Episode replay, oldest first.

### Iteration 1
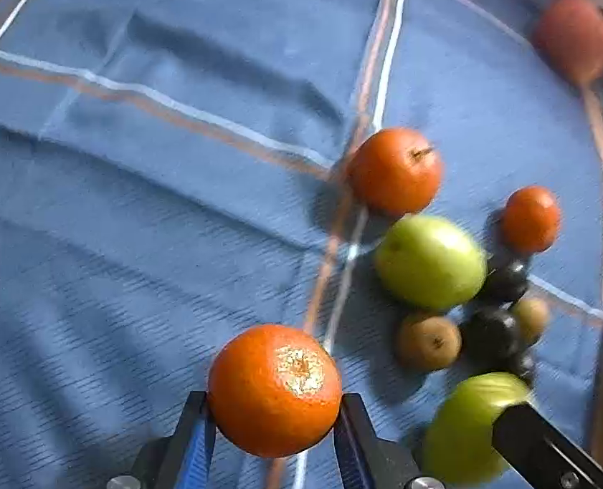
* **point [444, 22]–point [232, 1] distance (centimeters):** 15.5

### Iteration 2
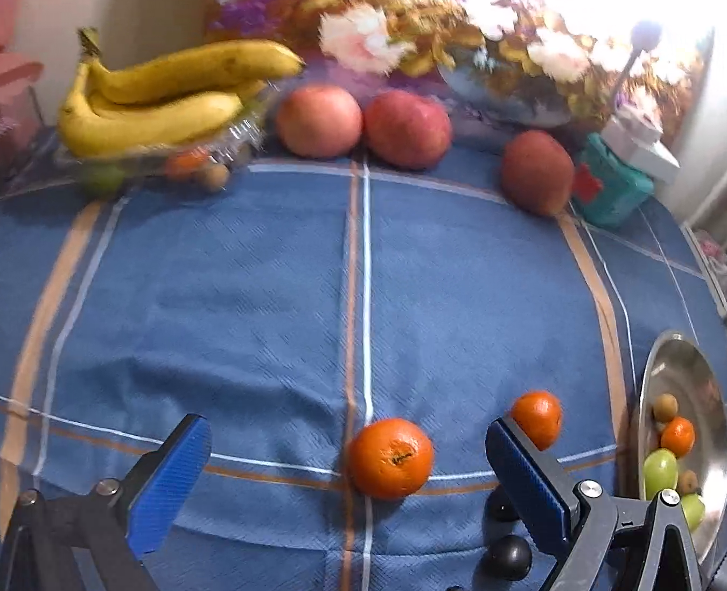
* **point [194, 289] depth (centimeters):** 18.7

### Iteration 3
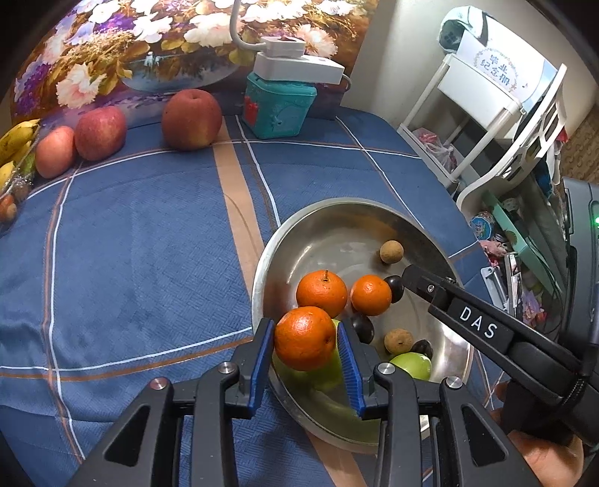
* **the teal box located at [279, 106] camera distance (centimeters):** 23.9
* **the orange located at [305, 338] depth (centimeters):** 11.5
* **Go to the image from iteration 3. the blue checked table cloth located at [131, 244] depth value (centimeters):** 16.0
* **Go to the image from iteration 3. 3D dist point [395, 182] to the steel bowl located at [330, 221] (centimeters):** 19.1
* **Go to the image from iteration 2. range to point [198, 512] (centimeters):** 12.3
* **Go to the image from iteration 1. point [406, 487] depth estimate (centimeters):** 7.8
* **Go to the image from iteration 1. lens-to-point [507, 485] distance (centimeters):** 17.8
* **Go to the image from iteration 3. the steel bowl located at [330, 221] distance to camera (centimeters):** 21.7
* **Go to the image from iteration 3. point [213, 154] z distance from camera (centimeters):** 23.4
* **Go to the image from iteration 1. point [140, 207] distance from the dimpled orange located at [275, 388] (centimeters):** 9.7
